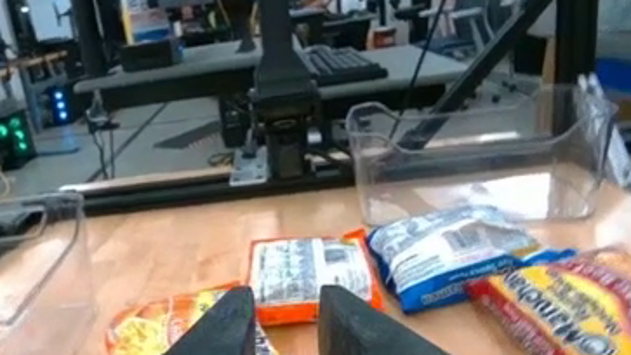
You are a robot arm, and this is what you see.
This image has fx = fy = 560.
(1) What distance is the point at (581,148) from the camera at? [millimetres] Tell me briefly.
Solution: 567 mm, roughly.
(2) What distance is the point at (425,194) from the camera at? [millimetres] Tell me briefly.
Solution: 627 mm, roughly.
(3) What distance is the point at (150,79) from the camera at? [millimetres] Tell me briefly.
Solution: 1091 mm, roughly.
